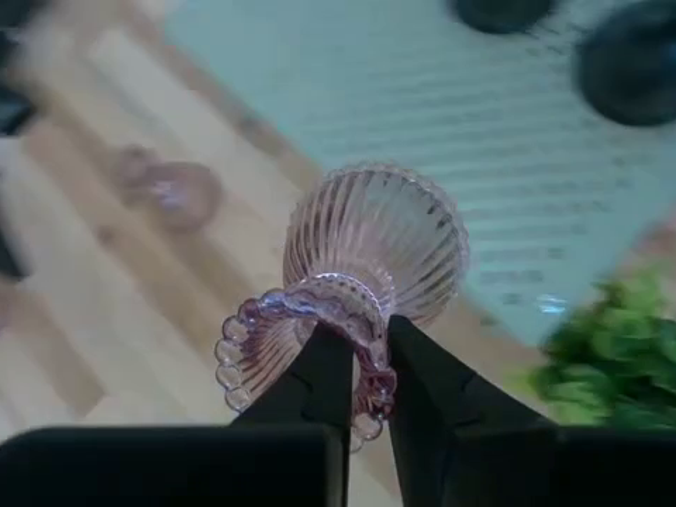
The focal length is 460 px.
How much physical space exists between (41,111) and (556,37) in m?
0.52

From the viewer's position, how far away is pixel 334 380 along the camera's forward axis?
71mm

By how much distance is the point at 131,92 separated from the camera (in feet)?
1.58

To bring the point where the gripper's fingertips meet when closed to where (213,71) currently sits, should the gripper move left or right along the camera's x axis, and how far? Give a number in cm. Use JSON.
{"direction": "left", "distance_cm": 8.9}

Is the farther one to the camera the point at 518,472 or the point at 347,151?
the point at 347,151

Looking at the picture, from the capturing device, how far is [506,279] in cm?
23.4

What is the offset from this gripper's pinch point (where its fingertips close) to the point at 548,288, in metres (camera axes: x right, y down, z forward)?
(0.096, -0.002, 0.119)

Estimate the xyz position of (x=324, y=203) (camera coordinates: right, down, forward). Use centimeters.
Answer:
(-0.4, -1.4, 13.2)

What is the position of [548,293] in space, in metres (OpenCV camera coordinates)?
(0.103, 0.020, 0.228)

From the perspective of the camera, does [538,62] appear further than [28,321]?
No

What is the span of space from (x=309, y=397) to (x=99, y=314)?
44.2cm

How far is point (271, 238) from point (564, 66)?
261 millimetres

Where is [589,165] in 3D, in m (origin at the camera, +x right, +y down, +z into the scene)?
(0.128, -0.045, 0.236)

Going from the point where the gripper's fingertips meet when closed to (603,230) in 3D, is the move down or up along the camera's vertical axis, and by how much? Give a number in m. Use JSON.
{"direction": "up", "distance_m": 0.031}

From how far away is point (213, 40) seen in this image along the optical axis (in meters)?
0.30

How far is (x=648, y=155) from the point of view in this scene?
23.2 centimetres

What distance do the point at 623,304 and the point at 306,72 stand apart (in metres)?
0.22

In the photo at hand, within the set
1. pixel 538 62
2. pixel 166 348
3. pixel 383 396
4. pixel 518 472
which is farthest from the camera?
pixel 166 348

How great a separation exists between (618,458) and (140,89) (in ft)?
1.75

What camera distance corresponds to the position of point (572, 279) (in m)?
0.23

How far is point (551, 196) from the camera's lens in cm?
23.6

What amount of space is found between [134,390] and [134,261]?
123 millimetres

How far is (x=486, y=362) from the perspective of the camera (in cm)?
35.6

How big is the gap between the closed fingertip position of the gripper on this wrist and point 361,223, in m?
0.03

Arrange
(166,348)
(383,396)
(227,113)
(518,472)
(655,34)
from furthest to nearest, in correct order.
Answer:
(227,113) → (166,348) → (655,34) → (383,396) → (518,472)

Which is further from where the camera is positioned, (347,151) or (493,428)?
(347,151)

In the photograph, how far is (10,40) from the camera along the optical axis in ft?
1.72
